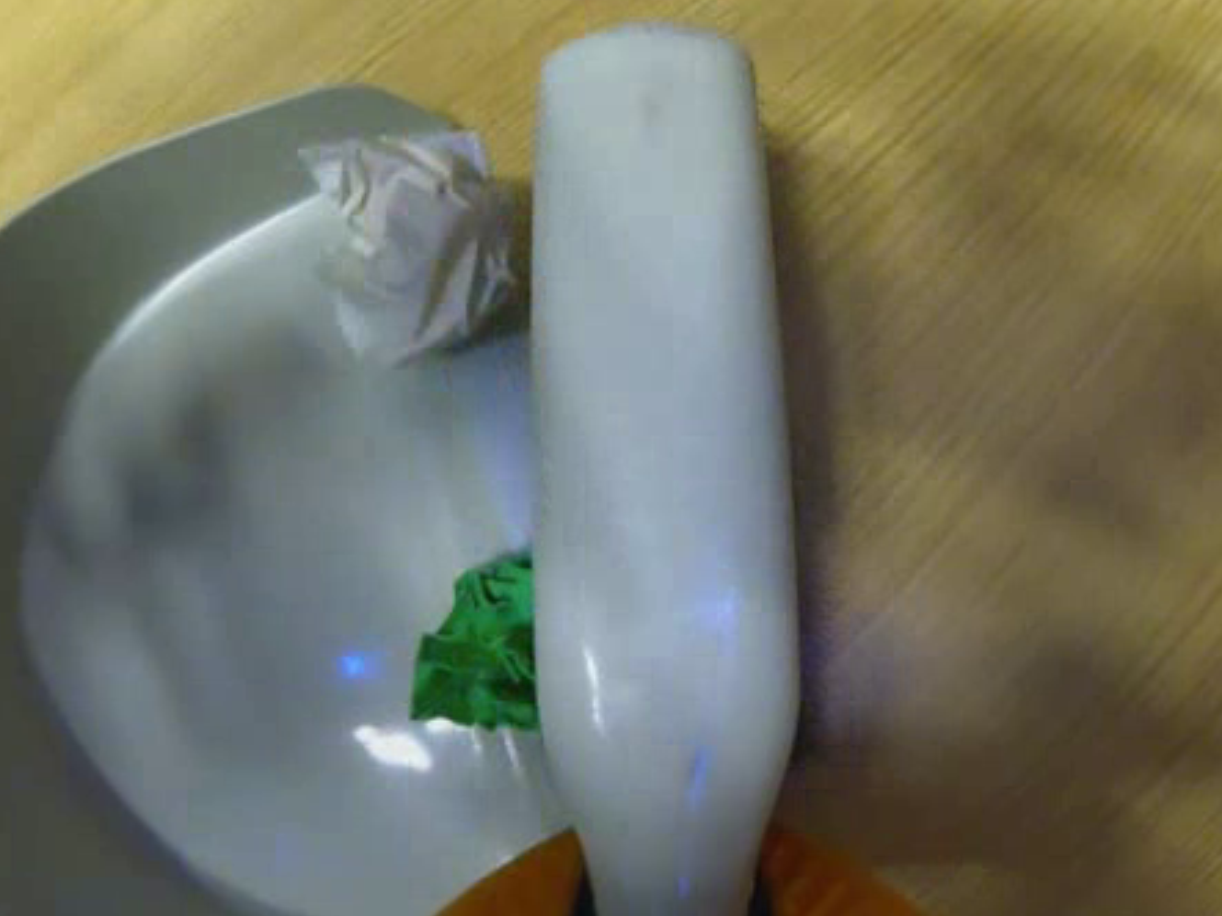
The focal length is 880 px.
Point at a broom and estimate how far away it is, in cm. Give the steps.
Pixel: (657, 470)
Endpoints: (543, 700), (799, 689)
Span in pixels = √((799 - 543)² + (700 - 689)²) = 256 px
True span ≈ 3.4 cm
Distance = focal length × true span / span in pixels = 880 × 3.4 / 256 = 11.7 cm
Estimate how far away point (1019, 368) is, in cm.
15.5
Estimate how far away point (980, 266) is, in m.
0.161
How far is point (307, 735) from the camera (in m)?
0.161
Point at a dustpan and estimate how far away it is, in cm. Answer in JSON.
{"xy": [164, 580], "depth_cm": 17.7}
